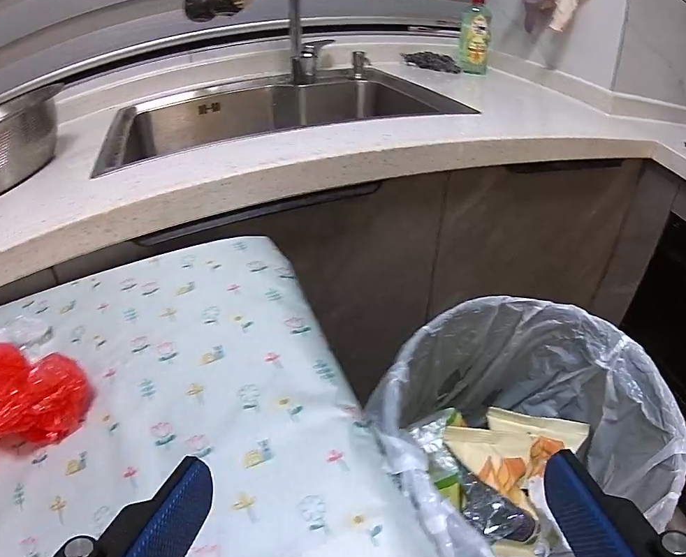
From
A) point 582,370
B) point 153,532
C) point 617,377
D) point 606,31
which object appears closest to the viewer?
point 153,532

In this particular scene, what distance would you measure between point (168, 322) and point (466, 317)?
25.3cm

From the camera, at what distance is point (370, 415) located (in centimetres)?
29.3

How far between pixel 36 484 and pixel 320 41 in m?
0.901

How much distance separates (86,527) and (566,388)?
1.410ft

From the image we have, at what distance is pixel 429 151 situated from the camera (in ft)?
1.662

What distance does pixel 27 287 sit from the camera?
15.54 inches

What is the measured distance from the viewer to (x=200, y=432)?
0.860ft

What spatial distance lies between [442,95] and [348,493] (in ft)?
2.246

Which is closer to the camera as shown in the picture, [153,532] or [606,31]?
[153,532]

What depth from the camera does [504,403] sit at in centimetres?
43.9

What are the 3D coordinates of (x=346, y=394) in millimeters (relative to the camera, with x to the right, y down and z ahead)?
(2, 80, 289)

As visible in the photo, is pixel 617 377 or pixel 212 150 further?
pixel 212 150

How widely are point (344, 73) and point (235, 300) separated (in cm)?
71.9

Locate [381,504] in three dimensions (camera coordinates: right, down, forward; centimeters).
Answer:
(2.1, 12.8, 22.0)

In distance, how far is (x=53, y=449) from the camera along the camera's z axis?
246mm

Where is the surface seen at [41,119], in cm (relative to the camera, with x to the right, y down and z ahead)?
(-45.2, -25.3, 49.7)

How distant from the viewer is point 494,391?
1.428 ft

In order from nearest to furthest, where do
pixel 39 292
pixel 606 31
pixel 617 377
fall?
1. pixel 617 377
2. pixel 39 292
3. pixel 606 31

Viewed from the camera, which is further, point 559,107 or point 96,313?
point 559,107

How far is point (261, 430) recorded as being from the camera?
0.865ft

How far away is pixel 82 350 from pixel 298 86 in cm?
70.2

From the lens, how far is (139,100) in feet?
2.647
